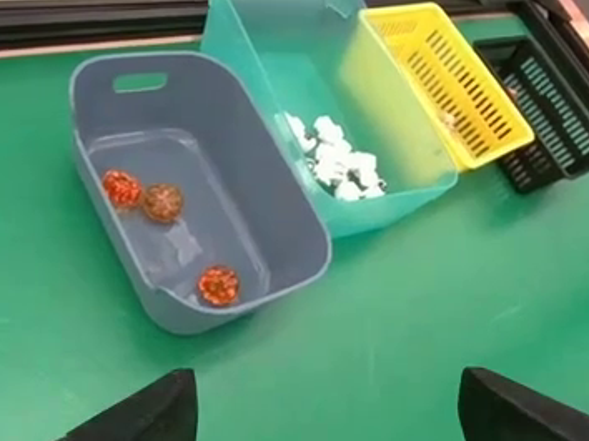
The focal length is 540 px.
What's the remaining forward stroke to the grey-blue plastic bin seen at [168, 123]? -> approximately 10.5 inches
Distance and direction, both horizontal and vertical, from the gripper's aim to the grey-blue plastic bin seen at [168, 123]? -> left 3.2 inches, up 1.8 inches
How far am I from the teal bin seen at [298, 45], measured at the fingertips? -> approximately 16.0 inches
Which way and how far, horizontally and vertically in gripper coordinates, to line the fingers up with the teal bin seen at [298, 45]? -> right 0.2 inches, up 4.1 inches
